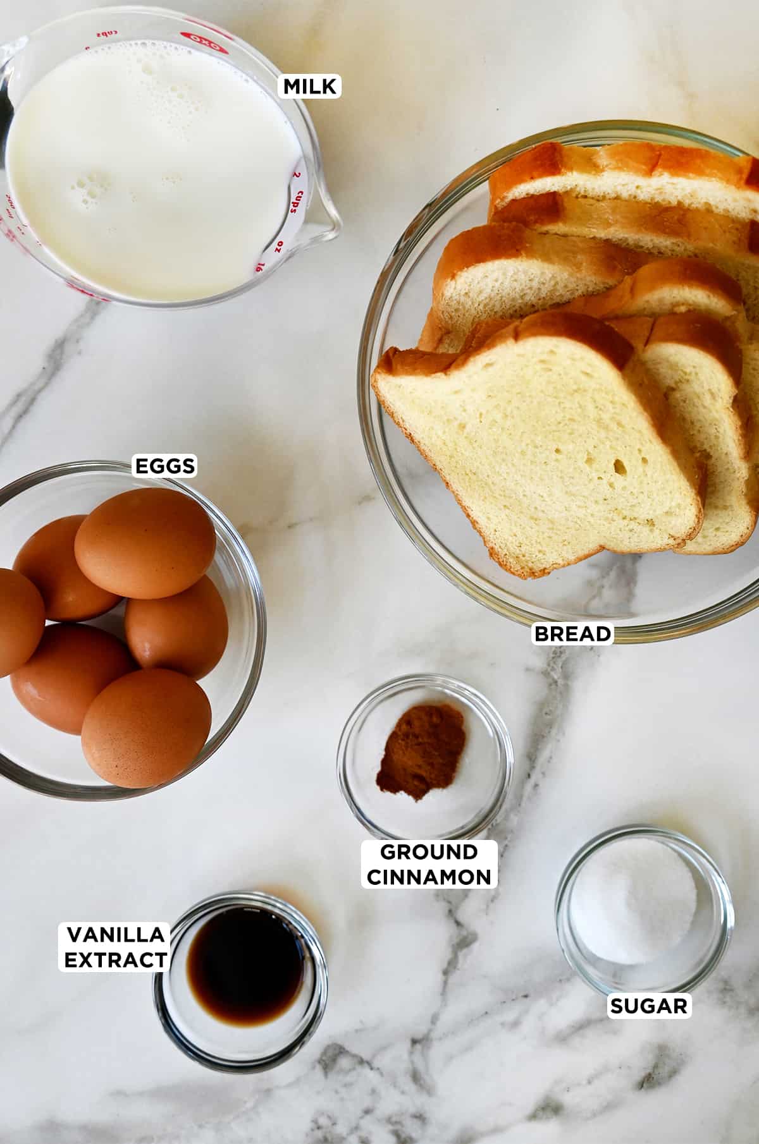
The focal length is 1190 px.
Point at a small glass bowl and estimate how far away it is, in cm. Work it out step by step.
Location: (236, 1038)
Opposite edges: (199, 1063), (291, 907)
Apparent size = sqrt((291 - 199)^2 + (1063 - 907)^2) = 181 px
Real size ≈ 8.0 cm
Depth = focal length * real size / apparent size = 1190 * 8.0 / 181 = 52.6 cm
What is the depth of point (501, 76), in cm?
49.4
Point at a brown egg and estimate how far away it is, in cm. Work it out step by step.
Location: (145, 543)
Opposite edges: (74, 552), (215, 535)
Apparent size = sqrt((215 - 74)^2 + (552 - 535)^2) = 142 px
Real size ≈ 5.2 cm
Depth = focal length * real size / apparent size = 1190 * 5.2 / 142 = 43.6 cm
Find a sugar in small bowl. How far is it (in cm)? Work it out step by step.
Location: (642, 912)
Opposite edges: (558, 896), (732, 928)
Apparent size = sqrt((732 - 558)^2 + (928 - 896)^2) = 177 px
Real size ≈ 7.6 cm
Depth = focal length * real size / apparent size = 1190 * 7.6 / 177 = 51.1 cm
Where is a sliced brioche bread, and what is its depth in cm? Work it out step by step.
Location: (548, 442)
Opposite edges: (384, 355), (699, 519)
Apparent size = sqrt((699 - 384)^2 + (519 - 355)^2) = 355 px
Real size ≈ 13.5 cm
Depth = focal length * real size / apparent size = 1190 * 13.5 / 355 = 45.3 cm
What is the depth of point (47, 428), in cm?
51.3
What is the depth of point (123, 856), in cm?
52.9
